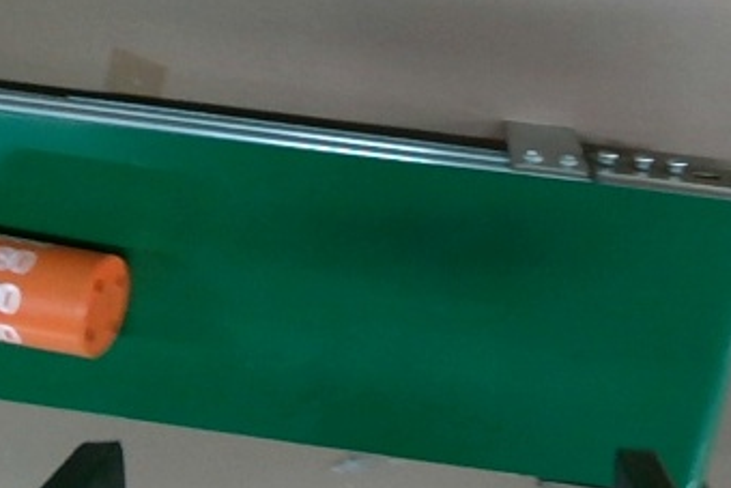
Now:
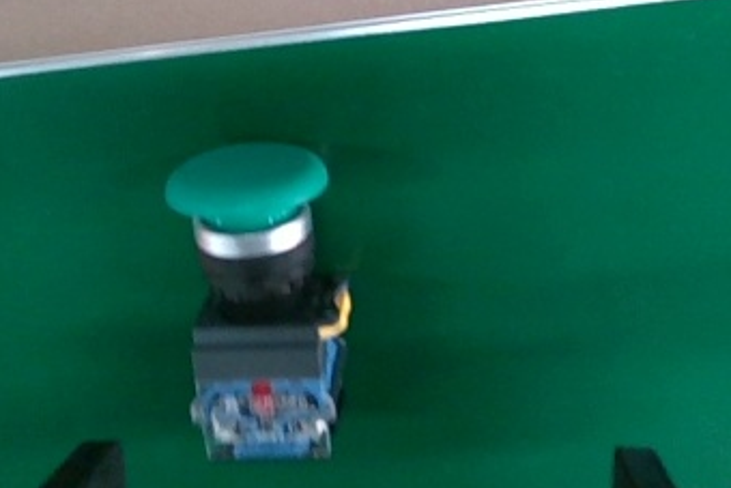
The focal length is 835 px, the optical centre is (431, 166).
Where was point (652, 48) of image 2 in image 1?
[55, 145]
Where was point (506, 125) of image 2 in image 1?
out of view
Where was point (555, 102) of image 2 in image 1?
[2, 161]
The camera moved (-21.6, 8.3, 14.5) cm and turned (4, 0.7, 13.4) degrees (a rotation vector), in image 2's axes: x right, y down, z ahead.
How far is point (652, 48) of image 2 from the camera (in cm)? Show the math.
Same point in image 1: (55, 145)
Lens distortion: small
With the camera's turn undone = (55, 145) rotated by (-4, -0.7, -13.4) degrees = (53, 293)
Parallax in x = 53 - 652 = -599 px
Pixels from centre = 53 - 431 = -378 px
Depth = (focal length * move right - pixels from centre * move ahead) / parallax = (835 * (-21.6) - (-378) * 14.5) / (-599) = (-18036 - (-5481)) / (-599) = -12555 / (-599) = 21.0 cm
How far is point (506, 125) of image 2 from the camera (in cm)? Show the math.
Same point in image 1: out of view, so can't triangulate
Estimated depth: about 21.5 cm
